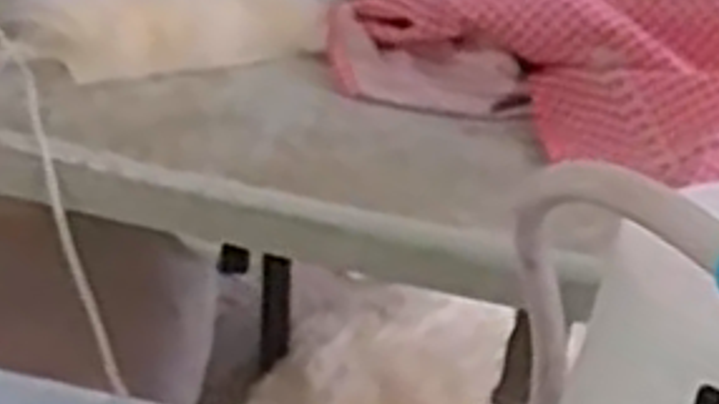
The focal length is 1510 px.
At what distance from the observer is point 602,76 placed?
1.02 m

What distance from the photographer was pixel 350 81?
1.08 m

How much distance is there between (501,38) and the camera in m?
1.05

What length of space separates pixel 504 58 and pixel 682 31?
0.13 meters

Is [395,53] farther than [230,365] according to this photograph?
No

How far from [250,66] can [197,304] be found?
1.596ft

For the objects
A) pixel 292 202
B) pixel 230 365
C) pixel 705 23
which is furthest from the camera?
pixel 230 365

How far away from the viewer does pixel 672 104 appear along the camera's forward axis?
99.5 centimetres

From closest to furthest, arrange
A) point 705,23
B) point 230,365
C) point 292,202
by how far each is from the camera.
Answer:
point 292,202 → point 705,23 → point 230,365

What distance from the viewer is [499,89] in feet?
3.48

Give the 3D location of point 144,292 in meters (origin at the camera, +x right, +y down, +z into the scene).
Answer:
(-0.201, 0.085, 1.426)

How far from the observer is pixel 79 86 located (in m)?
1.03

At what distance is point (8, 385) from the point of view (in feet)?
2.42

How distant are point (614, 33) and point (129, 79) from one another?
13.07 inches

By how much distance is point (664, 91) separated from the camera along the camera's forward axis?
1.00 m

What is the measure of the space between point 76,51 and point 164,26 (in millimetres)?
62

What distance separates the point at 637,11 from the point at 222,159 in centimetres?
31.3

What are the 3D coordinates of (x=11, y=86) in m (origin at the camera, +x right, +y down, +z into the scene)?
(-0.228, -0.076, 1.004)

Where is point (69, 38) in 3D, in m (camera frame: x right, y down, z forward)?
(-0.200, -0.113, 1.054)

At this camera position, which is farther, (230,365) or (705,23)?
(230,365)

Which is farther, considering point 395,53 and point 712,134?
point 395,53

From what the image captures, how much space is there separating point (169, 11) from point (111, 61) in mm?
58

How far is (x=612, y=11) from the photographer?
104.0 centimetres
